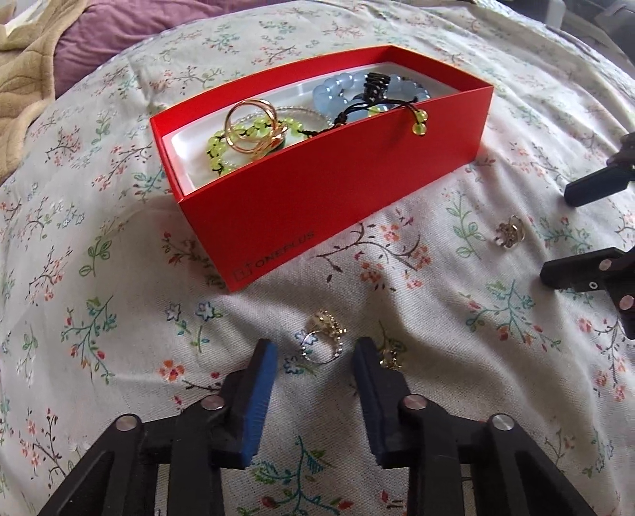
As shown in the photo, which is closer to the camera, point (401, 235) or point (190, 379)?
point (190, 379)

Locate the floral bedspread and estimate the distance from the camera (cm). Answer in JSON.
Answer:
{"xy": [119, 326], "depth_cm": 11.9}

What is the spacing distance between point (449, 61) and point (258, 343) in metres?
0.364

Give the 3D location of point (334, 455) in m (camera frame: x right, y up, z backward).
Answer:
(0.006, -0.070, -0.092)

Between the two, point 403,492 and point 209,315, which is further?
point 209,315

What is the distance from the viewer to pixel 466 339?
4.38 inches

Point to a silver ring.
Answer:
(324,343)

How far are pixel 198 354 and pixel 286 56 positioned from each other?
0.319 m

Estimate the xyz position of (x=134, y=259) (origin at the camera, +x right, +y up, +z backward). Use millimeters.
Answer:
(-102, 4, -138)

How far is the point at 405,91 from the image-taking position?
15.9 cm

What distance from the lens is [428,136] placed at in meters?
0.127

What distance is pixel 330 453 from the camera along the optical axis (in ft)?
0.304

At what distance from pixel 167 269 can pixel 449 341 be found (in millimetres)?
138

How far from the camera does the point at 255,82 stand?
14.8cm

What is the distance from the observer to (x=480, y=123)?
14.5cm

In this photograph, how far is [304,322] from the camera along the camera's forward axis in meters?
0.121

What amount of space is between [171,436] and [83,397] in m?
0.088

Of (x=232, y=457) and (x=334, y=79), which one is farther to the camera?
(x=334, y=79)

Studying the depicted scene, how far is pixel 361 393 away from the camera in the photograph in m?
0.089
